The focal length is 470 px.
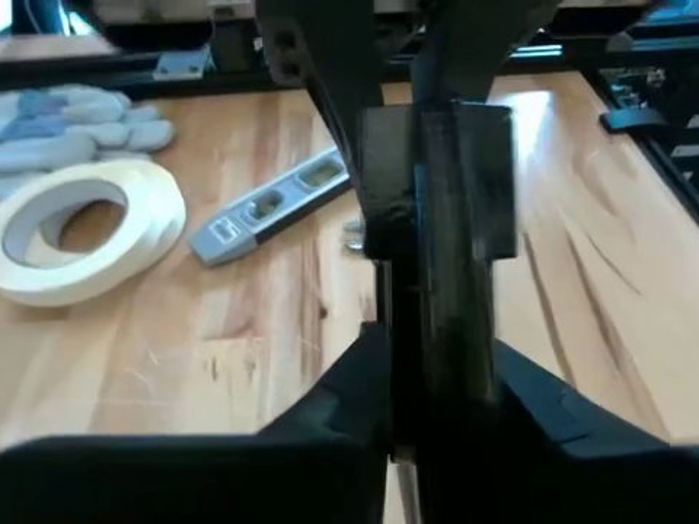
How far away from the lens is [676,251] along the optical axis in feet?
1.059

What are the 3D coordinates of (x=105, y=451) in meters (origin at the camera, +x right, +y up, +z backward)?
(-0.019, -0.015, -0.037)

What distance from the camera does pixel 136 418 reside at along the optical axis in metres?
0.271

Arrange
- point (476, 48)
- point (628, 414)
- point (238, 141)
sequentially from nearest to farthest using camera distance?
point (476, 48), point (628, 414), point (238, 141)

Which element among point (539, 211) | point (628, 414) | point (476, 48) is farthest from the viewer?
point (539, 211)

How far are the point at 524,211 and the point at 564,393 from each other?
1.027 ft

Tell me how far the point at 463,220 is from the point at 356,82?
7.0 centimetres

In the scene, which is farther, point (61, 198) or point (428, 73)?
point (61, 198)

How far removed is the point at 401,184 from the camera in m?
0.085

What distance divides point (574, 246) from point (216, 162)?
306mm

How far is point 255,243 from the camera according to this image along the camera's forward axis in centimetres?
34.7

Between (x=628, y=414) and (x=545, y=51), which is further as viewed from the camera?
(x=545, y=51)

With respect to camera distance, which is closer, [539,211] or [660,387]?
[660,387]

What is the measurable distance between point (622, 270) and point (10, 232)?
420 millimetres

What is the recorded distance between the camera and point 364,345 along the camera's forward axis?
0.092m

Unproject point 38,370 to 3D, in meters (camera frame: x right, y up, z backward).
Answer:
(-0.191, -0.067, -0.296)

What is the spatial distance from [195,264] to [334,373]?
0.287 meters

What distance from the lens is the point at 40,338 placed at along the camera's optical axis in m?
0.312

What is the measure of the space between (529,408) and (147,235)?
1.004ft

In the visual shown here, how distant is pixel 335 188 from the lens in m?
0.374

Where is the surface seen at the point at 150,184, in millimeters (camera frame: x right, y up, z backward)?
(-146, 57, -353)

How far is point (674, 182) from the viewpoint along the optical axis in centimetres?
36.9

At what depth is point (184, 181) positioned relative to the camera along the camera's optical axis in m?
0.409
